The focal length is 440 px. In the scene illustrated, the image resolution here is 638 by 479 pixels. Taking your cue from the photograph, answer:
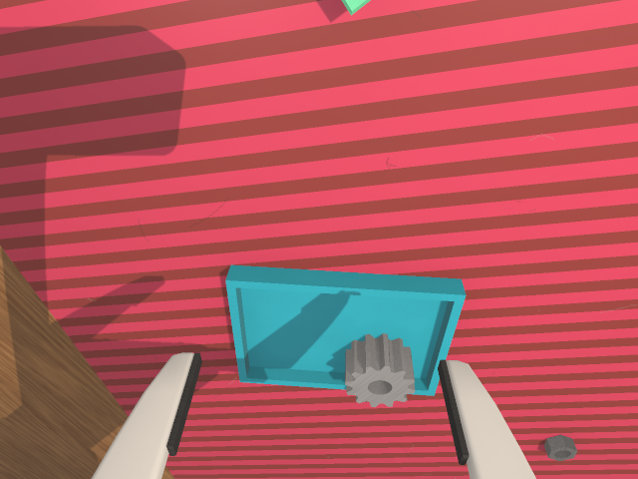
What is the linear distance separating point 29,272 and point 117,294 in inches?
1.78

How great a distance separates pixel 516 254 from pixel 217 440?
248 mm

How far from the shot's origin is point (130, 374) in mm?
279

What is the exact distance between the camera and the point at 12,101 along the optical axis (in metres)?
0.173

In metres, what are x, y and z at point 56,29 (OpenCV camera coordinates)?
(-0.093, -0.074, 0.155)

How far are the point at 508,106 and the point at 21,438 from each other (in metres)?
0.408

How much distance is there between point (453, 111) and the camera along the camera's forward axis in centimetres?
16.4

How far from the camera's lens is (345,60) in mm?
155

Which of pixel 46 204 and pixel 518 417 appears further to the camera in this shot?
pixel 518 417

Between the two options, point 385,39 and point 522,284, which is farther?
point 522,284

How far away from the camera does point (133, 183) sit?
19.2 centimetres

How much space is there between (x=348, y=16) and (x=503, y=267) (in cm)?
13.2

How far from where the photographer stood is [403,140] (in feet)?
0.564

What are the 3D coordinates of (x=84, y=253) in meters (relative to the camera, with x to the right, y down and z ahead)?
(-0.117, 0.007, 0.219)

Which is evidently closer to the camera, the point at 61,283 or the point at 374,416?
the point at 61,283

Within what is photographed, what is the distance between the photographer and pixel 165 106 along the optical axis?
0.557ft

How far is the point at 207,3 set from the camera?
0.147 meters

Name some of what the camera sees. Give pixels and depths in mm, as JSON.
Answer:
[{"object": "gear", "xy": [379, 365], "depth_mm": 224}, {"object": "nut", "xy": [560, 448], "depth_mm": 283}, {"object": "tray", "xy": [331, 322], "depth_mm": 233}]
